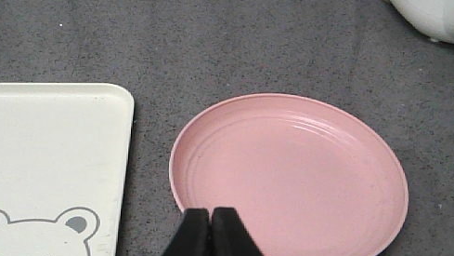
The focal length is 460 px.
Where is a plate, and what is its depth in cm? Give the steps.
Location: (316, 185)
Edge pixels: (195, 117), (390, 241)
Size in the image = √((390 - 195)² + (241 - 117)²) = 231 px
Actual size ≈ 19.6 cm
Depth = focal length × actual size / size in the image = 460 × 19.6 / 231 = 39.0 cm
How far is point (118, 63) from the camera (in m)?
0.544
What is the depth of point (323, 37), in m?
0.603
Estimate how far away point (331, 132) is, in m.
0.444
